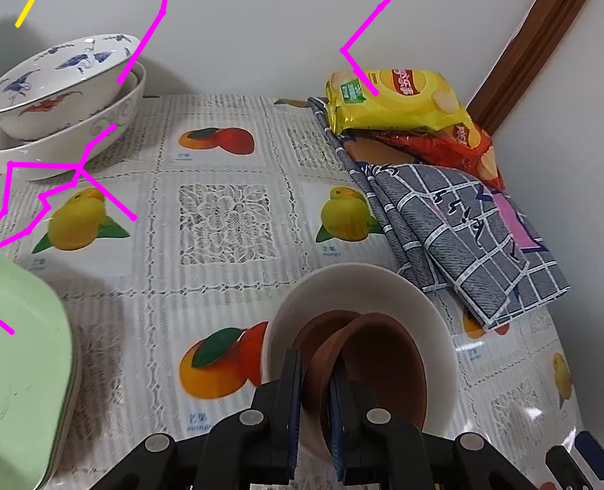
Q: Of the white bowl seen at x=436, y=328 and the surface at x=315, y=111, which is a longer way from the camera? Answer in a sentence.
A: Of the two, the white bowl seen at x=436, y=328 and the surface at x=315, y=111, the farther is the surface at x=315, y=111.
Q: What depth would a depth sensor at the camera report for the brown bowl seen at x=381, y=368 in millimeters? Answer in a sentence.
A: In this image, the depth of the brown bowl seen at x=381, y=368 is roughly 122 mm.
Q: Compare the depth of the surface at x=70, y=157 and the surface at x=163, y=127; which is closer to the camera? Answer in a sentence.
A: Of the surface at x=70, y=157 and the surface at x=163, y=127, the shallower in depth is the surface at x=70, y=157.
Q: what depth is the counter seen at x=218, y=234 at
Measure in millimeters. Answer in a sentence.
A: The distance from the camera to the counter seen at x=218, y=234 comes out to 237 mm.
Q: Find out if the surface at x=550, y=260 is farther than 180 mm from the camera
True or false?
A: true
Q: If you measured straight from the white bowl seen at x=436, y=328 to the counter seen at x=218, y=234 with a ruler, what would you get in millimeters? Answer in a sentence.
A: The Euclidean distance from the white bowl seen at x=436, y=328 to the counter seen at x=218, y=234 measures 175 mm.
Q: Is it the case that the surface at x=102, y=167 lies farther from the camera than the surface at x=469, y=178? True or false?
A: false
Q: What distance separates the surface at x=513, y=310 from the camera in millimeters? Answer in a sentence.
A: The image puts the surface at x=513, y=310 at a depth of 268 mm.
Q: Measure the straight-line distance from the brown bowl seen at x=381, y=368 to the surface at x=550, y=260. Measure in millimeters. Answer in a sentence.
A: The real-world distance between the brown bowl seen at x=381, y=368 and the surface at x=550, y=260 is approximately 358 mm.
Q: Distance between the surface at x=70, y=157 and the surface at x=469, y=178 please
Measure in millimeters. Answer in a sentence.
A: The distance of the surface at x=70, y=157 from the surface at x=469, y=178 is about 420 mm.
